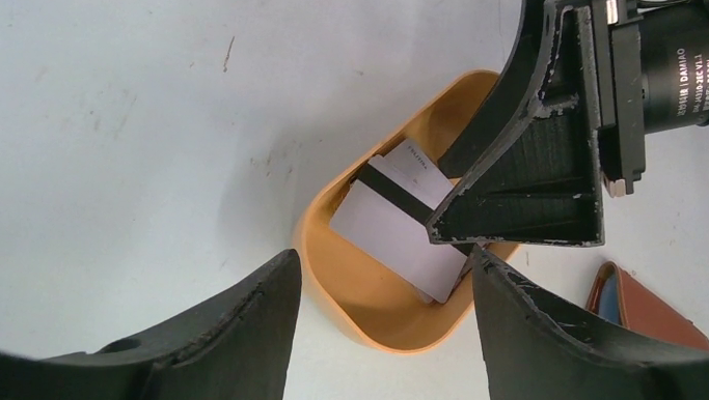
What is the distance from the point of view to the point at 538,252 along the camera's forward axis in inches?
12.31

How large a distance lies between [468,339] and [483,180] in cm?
12.9

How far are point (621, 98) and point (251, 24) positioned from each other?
8.67 inches

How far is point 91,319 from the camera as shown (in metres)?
0.222

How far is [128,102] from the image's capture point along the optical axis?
25.3cm

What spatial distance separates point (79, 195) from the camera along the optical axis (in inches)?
9.23

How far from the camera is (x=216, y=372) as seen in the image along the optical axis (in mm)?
78

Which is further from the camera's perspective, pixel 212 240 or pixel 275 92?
pixel 275 92

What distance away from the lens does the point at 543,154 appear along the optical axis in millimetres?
182

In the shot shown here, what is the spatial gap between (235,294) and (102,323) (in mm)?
154

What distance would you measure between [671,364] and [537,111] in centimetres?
14.6

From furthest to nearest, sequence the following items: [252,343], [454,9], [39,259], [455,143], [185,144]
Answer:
[454,9] → [455,143] → [185,144] → [39,259] → [252,343]

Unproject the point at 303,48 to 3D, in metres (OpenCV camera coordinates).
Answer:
(-0.032, -0.099, 0.296)

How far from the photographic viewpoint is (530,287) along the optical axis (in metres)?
0.105

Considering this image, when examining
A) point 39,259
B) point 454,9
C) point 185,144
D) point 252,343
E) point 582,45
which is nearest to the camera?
point 252,343

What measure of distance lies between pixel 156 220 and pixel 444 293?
0.167 m

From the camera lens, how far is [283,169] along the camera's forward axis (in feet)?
0.888

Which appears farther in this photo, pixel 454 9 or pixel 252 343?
pixel 454 9

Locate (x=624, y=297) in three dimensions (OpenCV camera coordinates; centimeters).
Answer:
(19.0, 6.9, 29.7)

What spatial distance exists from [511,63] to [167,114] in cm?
19.6

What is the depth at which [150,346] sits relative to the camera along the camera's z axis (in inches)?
2.95

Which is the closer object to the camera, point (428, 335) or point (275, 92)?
point (428, 335)

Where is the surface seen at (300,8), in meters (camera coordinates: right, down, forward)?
(-0.035, -0.128, 0.303)
